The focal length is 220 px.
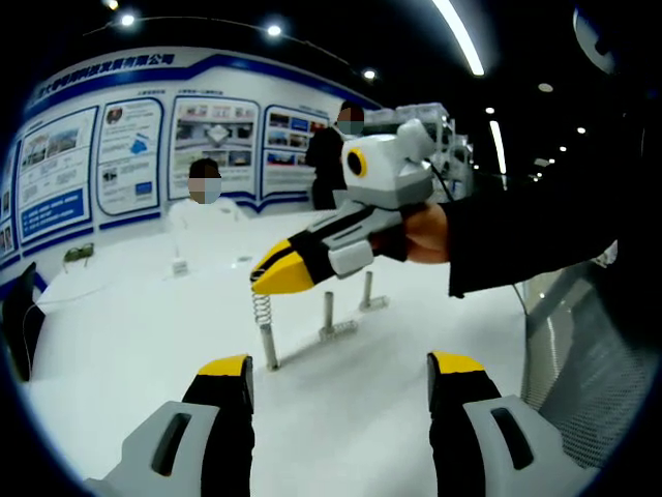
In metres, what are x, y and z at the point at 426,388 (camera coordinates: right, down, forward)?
(0.095, 0.141, 0.185)

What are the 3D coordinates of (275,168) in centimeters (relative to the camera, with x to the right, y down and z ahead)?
(-67.8, -96.5, 227.1)

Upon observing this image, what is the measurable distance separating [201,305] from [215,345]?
0.107 meters

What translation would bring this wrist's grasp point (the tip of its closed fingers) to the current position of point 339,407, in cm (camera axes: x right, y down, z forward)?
(0.0, 8.4, 5.3)

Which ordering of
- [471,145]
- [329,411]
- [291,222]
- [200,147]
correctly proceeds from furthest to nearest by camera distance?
[471,145] > [200,147] > [291,222] > [329,411]

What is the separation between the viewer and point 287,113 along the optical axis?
7.001ft

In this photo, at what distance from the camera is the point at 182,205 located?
3.403ft

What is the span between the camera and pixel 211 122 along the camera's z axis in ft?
5.218

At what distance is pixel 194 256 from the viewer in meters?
0.513

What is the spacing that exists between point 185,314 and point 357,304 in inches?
11.02

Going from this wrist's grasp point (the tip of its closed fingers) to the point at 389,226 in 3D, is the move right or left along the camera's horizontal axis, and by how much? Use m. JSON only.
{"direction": "right", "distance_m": 0.038}

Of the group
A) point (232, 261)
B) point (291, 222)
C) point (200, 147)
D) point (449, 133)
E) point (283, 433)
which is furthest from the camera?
point (449, 133)

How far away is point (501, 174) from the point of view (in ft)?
11.827

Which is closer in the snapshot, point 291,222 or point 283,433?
point 283,433

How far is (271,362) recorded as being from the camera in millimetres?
203

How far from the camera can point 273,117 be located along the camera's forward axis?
6.684 ft

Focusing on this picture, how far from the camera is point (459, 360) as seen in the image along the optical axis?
0.088 m

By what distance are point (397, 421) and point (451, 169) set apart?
340.3 cm

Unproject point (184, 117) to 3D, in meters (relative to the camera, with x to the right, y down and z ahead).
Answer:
(-1.406, -1.268, 1.377)

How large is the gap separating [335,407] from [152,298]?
36.5 centimetres

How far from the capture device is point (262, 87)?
1806 millimetres

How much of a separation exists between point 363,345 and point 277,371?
0.359 feet

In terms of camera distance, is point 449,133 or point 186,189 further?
point 449,133

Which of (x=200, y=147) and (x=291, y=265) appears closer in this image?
(x=291, y=265)

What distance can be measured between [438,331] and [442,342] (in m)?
0.024

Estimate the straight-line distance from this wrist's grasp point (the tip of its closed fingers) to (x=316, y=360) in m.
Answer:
0.131

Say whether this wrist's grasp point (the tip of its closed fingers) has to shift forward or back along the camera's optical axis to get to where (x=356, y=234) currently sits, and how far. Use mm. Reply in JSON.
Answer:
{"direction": "forward", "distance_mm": 51}
